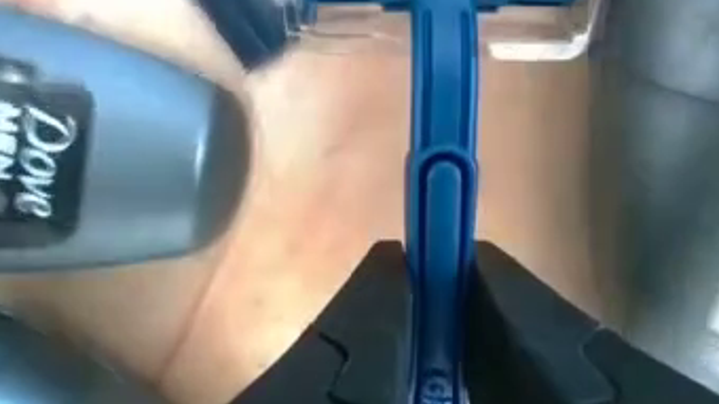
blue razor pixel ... (436, 62)
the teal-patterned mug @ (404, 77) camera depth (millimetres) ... no teal-patterned mug visible
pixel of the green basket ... not in this picture
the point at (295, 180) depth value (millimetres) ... 126
